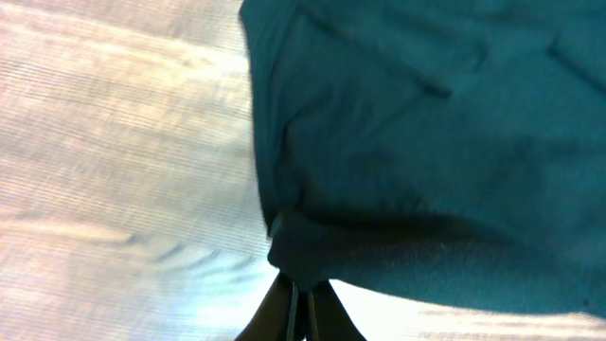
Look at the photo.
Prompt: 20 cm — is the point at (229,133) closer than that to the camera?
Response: no

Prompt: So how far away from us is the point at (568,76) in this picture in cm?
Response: 24.0

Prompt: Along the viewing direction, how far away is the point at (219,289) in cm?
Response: 27.1

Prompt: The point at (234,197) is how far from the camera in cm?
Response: 25.7

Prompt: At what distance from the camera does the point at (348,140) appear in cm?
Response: 24.2

